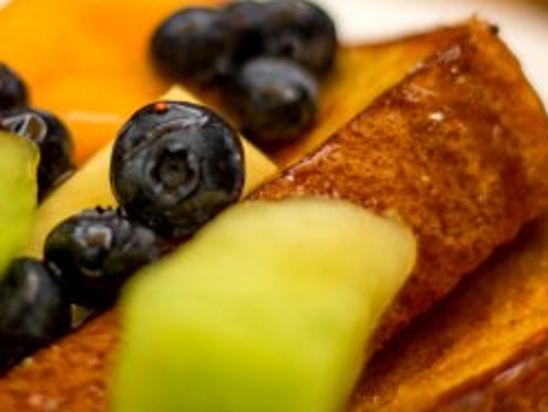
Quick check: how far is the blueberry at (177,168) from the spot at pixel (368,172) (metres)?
My estimate is 0.026 m.
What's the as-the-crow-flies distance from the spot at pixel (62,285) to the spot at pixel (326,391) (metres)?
Roughly 0.041 m in a straight line.
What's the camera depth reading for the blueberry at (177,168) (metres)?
About 0.265 m from the camera.
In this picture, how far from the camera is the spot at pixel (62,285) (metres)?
I'd estimate 0.263 m.
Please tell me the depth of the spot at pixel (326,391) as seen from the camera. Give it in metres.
Looks like 0.235 m.
